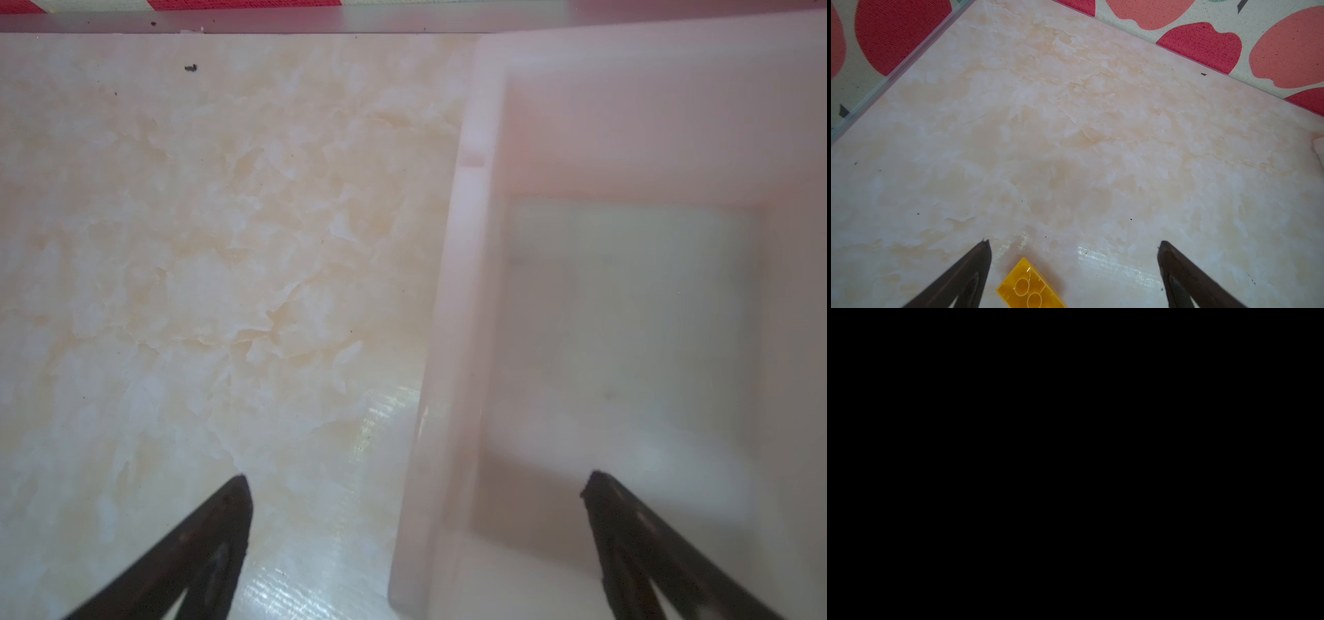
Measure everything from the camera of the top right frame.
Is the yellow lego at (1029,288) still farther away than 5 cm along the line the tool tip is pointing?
Nope
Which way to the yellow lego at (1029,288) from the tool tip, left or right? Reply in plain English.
With the gripper as reference, the yellow lego at (1029,288) sits to the left.
